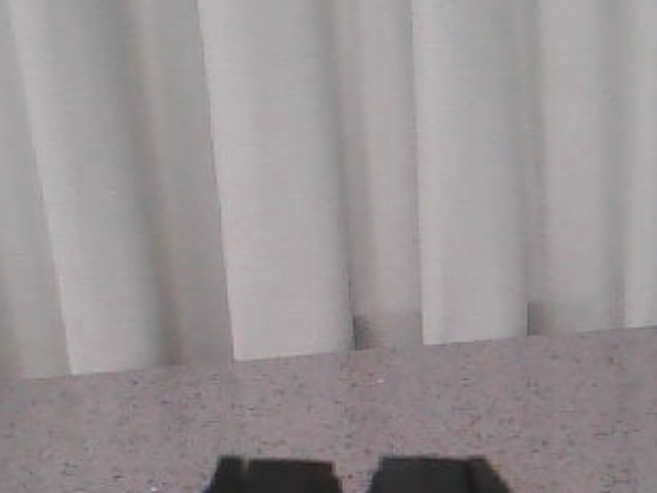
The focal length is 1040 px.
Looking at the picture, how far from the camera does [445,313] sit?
711 mm

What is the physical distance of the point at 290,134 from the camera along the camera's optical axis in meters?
0.68

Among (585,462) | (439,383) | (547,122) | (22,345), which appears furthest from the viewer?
(22,345)

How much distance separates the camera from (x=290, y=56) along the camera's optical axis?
0.67 metres

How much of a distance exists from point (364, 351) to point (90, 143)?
22.9cm

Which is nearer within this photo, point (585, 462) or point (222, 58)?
point (585, 462)

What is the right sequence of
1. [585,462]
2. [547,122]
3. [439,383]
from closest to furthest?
[585,462] < [439,383] < [547,122]

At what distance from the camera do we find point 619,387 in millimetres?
614

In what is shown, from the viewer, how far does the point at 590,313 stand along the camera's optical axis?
2.418 feet

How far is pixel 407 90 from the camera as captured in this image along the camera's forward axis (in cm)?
69.5

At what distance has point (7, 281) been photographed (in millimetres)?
757

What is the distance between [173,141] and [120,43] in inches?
2.88

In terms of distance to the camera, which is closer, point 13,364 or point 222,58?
point 222,58

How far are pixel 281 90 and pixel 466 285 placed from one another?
0.18 meters

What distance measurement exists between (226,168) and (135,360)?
6.08 inches

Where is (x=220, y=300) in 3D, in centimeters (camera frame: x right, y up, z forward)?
(-7.8, -3.9, 74.7)

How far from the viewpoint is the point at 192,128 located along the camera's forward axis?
0.72m

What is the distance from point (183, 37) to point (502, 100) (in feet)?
0.70

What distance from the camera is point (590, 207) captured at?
715mm

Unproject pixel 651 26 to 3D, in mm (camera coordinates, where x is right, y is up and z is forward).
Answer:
(202, 137, 656)

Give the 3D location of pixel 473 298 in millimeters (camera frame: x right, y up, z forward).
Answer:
(99, -36, 710)

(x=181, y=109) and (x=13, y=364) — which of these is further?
(x=13, y=364)

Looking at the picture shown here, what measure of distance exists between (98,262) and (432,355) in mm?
234
